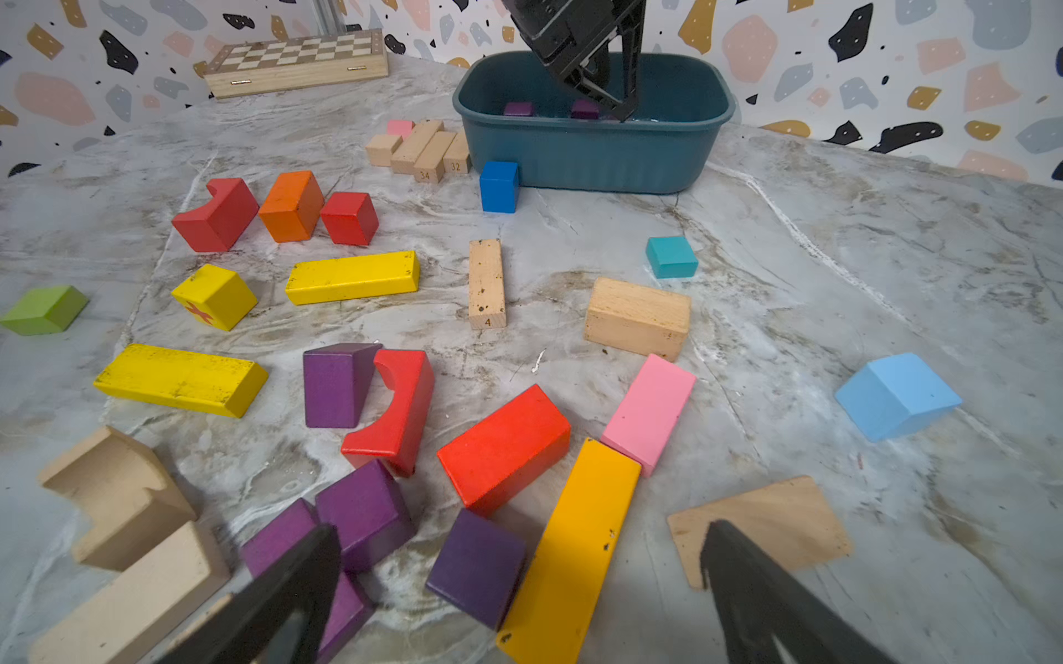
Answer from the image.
<question>Quick check: how far is the teal cube at [673, 261] from the purple bar brick at [282, 533]?
A. 27.4 centimeters B. 14.3 centimeters C. 7.5 centimeters D. 3.9 centimeters</question>
<answer>A</answer>
<question>What's the actual width across the purple cube at [474, 575], in centimetres?</question>
<answer>3.2 centimeters</answer>
<question>What's the grasp width for the teal cube at [673, 261]?
A. 6.5 centimeters B. 13.0 centimeters C. 26.0 centimeters D. 3.3 centimeters</question>
<answer>D</answer>
